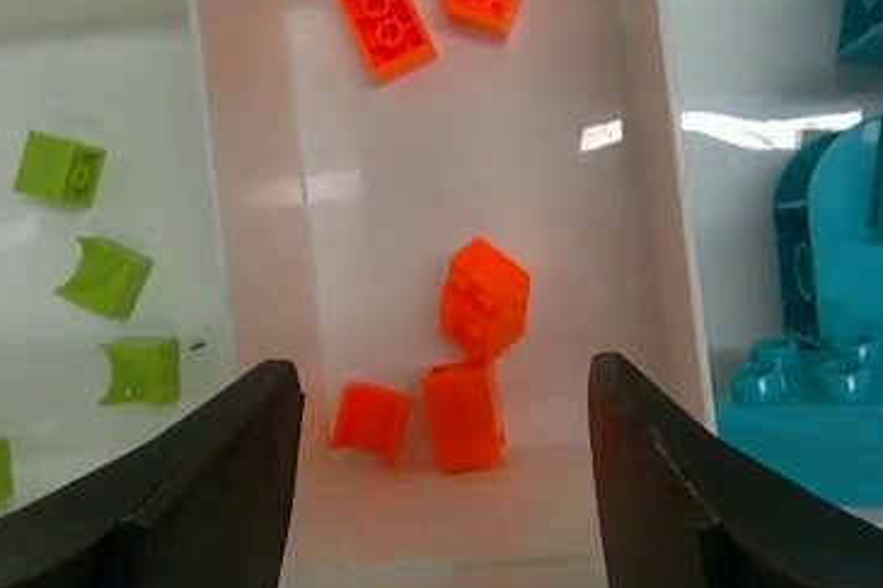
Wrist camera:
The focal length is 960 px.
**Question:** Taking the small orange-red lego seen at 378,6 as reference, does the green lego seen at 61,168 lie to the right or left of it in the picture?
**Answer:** Left.

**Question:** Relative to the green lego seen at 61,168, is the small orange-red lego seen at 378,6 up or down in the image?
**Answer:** Up.

